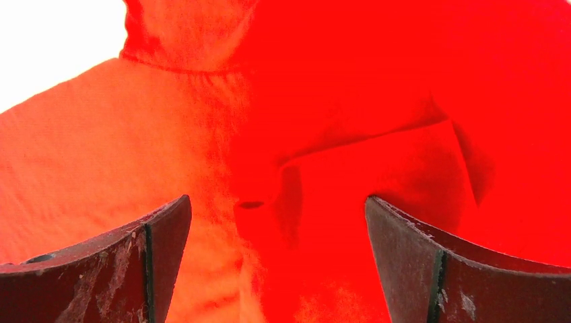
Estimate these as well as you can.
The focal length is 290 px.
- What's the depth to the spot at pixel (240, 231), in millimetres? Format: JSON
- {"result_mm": 181}
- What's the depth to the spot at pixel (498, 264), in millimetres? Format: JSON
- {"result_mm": 69}
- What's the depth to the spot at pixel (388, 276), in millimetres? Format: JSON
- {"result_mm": 119}
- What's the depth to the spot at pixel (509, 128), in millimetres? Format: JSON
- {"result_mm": 116}
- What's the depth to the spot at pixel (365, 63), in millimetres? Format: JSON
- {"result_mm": 133}
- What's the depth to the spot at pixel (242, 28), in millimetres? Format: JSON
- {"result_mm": 152}
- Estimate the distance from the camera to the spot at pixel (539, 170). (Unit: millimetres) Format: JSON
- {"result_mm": 115}
